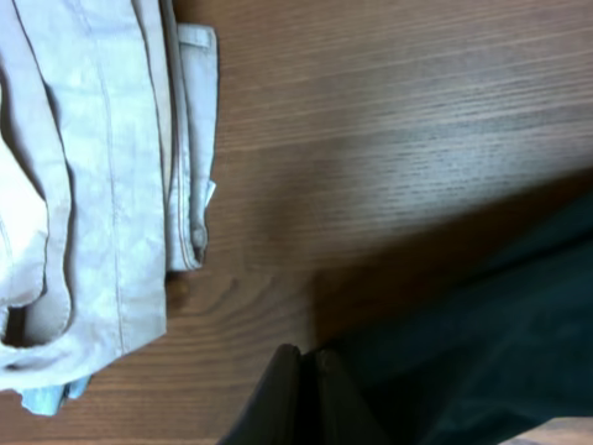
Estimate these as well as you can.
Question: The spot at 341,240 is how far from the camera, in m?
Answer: 0.278 meters

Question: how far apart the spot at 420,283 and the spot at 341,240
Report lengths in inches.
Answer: 2.4 inches

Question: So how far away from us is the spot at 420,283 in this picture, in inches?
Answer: 10.7 inches

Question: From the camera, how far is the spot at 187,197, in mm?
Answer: 261 millimeters

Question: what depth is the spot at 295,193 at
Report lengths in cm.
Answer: 28.1 centimeters

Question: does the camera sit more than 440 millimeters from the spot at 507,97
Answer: nope

